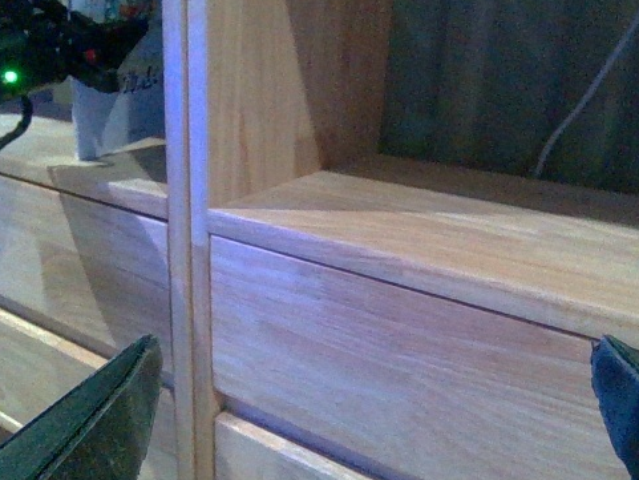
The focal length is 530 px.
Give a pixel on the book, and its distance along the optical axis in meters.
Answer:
(108, 121), 0.484 meters

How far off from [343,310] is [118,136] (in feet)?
0.952

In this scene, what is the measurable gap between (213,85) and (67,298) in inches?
10.60

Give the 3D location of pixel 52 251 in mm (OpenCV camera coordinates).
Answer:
(-246, 11, 489)

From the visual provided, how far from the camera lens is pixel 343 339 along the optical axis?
356mm

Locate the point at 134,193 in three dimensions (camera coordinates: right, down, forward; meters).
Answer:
(-0.144, -0.036, 0.415)

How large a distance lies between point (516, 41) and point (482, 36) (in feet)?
0.116

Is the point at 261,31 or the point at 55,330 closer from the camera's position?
the point at 261,31

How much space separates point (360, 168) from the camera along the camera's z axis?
542mm

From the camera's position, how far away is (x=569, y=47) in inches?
21.02

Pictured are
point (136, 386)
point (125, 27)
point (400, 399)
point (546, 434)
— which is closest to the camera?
point (136, 386)

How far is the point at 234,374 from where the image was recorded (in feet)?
1.367

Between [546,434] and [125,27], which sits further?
[125,27]

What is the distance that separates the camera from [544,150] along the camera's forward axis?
22.59 inches

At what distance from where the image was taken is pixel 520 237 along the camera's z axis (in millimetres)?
372

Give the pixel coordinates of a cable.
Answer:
(610, 60)

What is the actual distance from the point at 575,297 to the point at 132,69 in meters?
0.400

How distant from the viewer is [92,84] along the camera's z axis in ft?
1.384

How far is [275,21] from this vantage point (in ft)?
1.313
